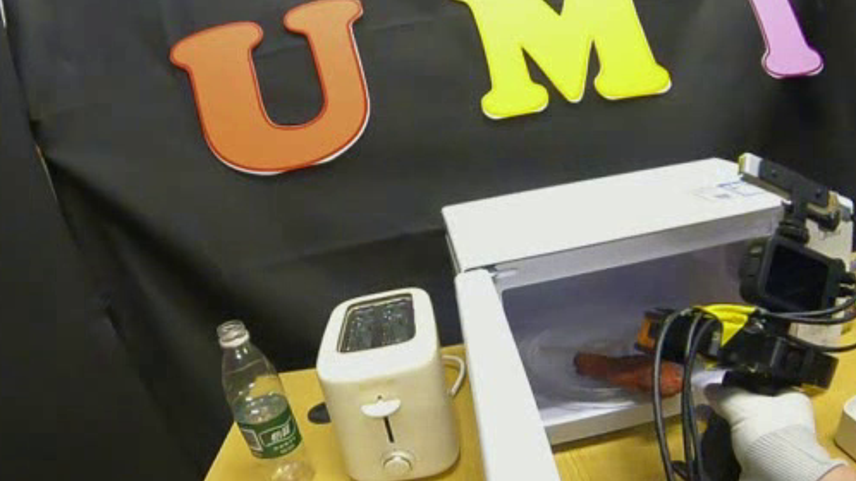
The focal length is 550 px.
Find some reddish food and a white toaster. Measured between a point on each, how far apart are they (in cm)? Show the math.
Reddish food: at (623, 370), depth ~ 53.9 cm
White toaster: at (379, 365), depth ~ 49.9 cm
Offset in the image plane ~ 27.0 cm
Depth offset = 53.9 - 49.9 = 4.0 cm
Distance = sqrt(offset in the image plane**2 + depth offset**2) = sqrt(27.0**2 + 4.0**2) = 27.3 cm
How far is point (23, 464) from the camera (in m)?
0.68
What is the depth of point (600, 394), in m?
0.54
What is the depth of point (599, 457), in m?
0.49
